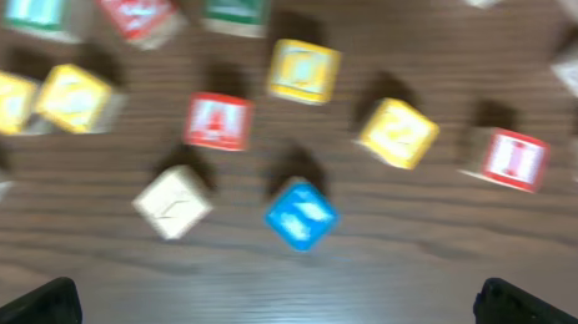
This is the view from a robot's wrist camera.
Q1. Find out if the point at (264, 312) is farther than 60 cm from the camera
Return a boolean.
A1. False

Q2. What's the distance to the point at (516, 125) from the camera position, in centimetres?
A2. Approximately 26.3 cm.

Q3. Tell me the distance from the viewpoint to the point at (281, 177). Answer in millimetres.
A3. Approximately 257 mm.

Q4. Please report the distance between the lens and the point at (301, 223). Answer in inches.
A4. Approximately 9.0 in.

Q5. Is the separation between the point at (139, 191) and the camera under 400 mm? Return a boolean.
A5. True

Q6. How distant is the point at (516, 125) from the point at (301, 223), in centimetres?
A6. Approximately 15.3 cm.

